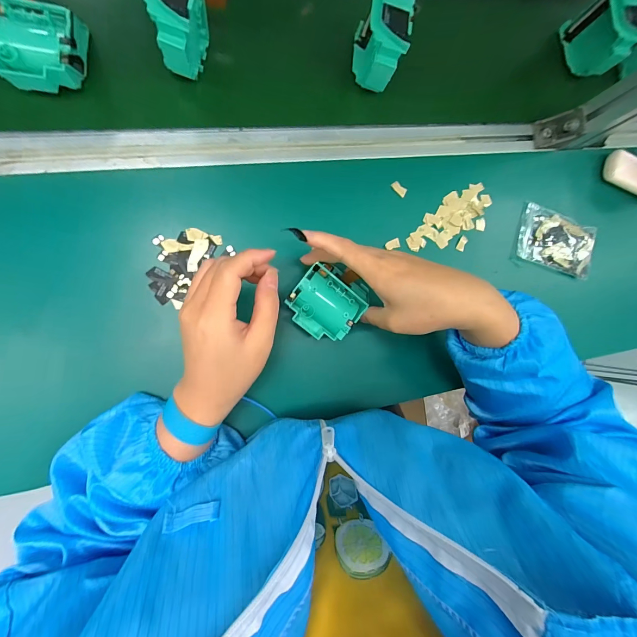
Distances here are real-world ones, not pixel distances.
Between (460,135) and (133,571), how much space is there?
1.749 ft

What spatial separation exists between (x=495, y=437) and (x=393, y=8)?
45.1 cm

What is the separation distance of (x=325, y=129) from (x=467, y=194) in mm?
196

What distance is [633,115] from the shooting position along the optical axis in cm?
35.7

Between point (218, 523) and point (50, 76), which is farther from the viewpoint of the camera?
point (50, 76)

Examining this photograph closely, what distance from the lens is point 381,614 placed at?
192mm

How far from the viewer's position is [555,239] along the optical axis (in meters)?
0.420

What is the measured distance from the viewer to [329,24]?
0.369 metres

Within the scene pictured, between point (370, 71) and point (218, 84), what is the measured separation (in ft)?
0.567

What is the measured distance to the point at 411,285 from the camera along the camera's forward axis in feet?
0.895

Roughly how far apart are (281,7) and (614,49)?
40.8 cm

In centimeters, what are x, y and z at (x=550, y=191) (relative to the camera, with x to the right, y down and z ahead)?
(33.1, -18.1, 45.1)

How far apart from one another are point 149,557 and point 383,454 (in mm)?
179

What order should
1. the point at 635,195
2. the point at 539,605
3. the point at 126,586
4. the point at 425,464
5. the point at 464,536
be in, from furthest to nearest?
the point at 635,195
the point at 425,464
the point at 464,536
the point at 126,586
the point at 539,605

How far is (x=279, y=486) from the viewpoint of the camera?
24.0 cm

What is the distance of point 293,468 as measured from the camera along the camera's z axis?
24.7cm

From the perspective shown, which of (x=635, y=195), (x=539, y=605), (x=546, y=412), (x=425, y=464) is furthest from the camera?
(x=635, y=195)

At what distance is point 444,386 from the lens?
39.8 centimetres

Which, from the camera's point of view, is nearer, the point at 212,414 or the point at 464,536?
the point at 464,536

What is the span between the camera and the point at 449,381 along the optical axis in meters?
0.393

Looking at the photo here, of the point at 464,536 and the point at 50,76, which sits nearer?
the point at 464,536

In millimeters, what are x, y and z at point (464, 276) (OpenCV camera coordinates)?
(125, -36, 271)

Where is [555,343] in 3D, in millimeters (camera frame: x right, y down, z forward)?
(207, 22, 277)
